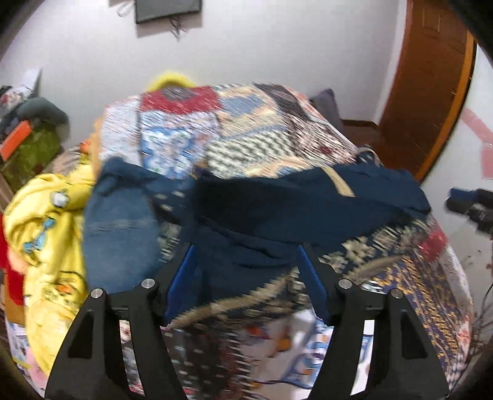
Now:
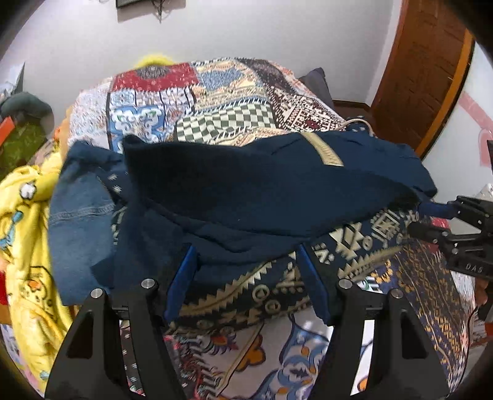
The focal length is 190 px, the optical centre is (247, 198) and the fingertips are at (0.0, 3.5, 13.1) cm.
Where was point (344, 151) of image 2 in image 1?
[355, 183]
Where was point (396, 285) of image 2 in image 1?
[395, 287]
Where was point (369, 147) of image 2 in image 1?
[375, 177]
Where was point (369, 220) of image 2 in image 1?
[371, 234]
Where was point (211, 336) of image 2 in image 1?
[246, 329]
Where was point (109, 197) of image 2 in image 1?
[152, 213]
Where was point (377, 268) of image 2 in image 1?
[379, 274]
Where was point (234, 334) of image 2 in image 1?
[266, 326]
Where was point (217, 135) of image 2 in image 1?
[244, 161]
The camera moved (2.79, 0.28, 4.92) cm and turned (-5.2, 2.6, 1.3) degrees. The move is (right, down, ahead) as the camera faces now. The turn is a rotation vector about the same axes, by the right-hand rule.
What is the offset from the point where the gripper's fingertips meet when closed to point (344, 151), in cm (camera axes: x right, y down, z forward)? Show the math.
Match in image 1: (355, 183)
Lens distortion: too large to triangulate
Estimated depth ≈ 16.1 cm
Right of the camera ≈ 9.4 cm
Down from the camera ≈ -4.5 cm
Offset = (right, down, depth) − fingertips = (9.4, -4.5, 16.1) − (0.0, 3.5, 13.1) = (9.4, -8.0, 3.0) cm
Between the fingers? no
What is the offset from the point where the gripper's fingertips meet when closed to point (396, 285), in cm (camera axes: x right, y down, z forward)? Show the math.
Match in image 1: (395, 287)
Lens distortion: too large to triangulate
Estimated depth ≈ 15.0 cm
Right of the camera ≈ 17.3 cm
Down from the camera ≈ 10.1 cm
Offset = (right, down, depth) − fingertips = (17.3, 10.1, 15.0) − (0.0, 3.5, 13.1) = (17.3, 6.6, 1.9) cm
Between the fingers? no
